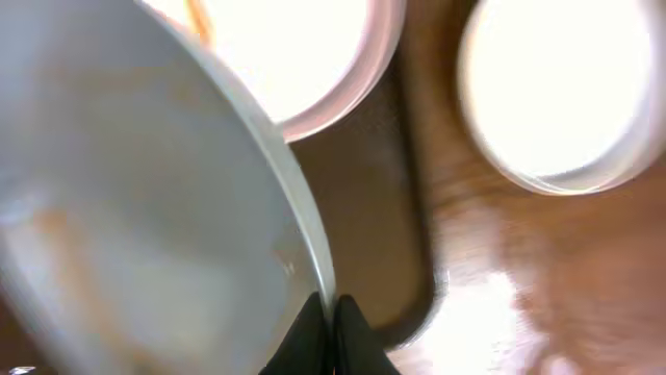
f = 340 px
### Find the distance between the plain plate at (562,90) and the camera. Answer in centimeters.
From the viewpoint of this photo, the plain plate at (562,90) is 27.2 cm away.

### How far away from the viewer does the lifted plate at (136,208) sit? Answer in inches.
The lifted plate at (136,208) sits 5.1 in from the camera.

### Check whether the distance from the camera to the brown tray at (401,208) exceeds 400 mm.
no

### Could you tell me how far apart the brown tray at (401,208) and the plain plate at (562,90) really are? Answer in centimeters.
A string stretched from the brown tray at (401,208) to the plain plate at (562,90) would measure 16.5 cm.

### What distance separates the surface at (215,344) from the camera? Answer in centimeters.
The distance between the lens and the surface at (215,344) is 13.2 cm.

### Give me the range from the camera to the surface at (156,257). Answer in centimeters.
The camera sees the surface at (156,257) at a depth of 13.2 cm.

